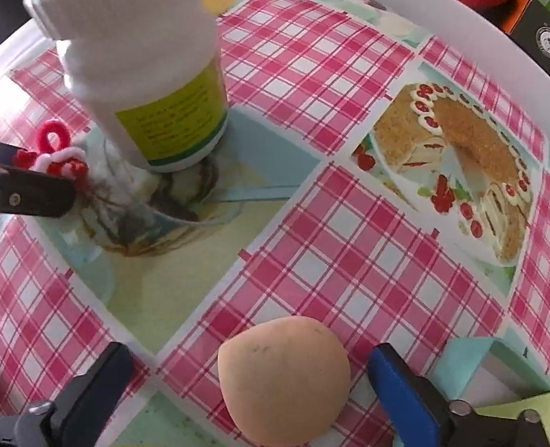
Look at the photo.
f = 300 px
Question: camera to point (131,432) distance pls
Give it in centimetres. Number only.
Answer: 9.2

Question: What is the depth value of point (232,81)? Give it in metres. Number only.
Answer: 0.151

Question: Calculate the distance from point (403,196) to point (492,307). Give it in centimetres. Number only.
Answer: 7.5

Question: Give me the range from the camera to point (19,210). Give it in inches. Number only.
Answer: 3.5

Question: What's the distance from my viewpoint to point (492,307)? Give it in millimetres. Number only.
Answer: 119

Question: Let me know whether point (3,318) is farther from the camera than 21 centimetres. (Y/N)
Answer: N

